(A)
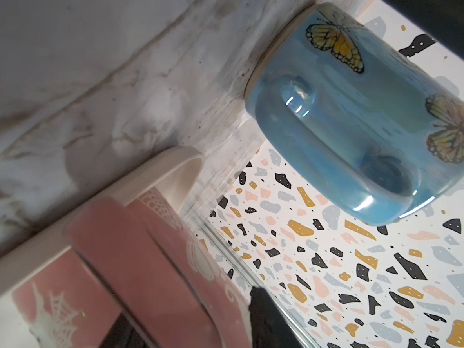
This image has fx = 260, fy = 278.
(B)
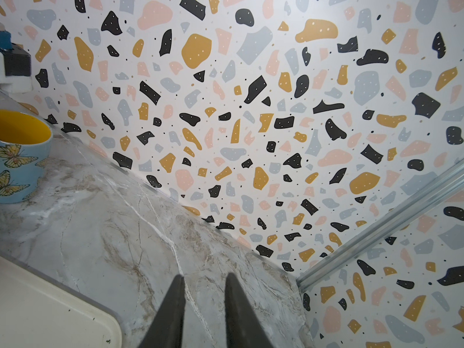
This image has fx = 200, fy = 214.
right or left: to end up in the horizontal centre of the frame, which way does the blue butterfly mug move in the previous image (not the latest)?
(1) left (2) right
(1) left
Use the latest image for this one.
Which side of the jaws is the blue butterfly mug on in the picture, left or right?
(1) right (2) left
(2) left
